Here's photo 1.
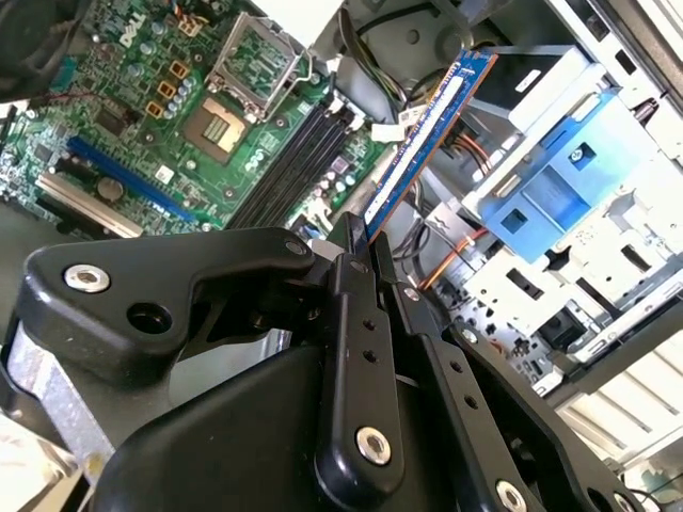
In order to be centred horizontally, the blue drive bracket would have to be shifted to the left.
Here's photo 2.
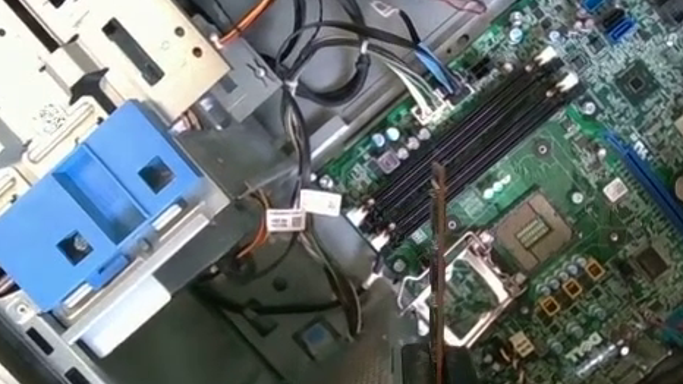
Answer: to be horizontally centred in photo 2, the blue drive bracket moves right.
